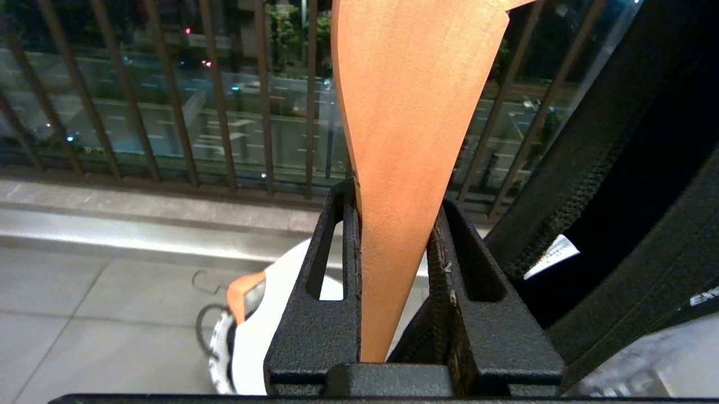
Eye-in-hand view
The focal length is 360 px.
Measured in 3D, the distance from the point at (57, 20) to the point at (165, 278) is 33 inches.
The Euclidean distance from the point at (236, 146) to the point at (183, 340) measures 25 inches.
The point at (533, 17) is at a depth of 32 inches.
